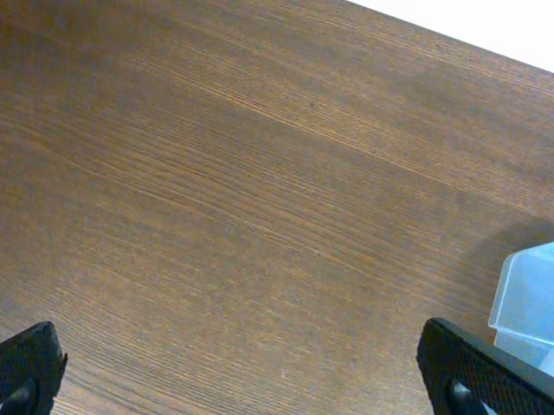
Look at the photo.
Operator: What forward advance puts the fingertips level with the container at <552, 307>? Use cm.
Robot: 17.4
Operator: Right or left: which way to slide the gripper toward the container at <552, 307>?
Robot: right
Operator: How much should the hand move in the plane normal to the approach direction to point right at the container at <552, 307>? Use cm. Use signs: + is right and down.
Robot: 25.8, 14.0
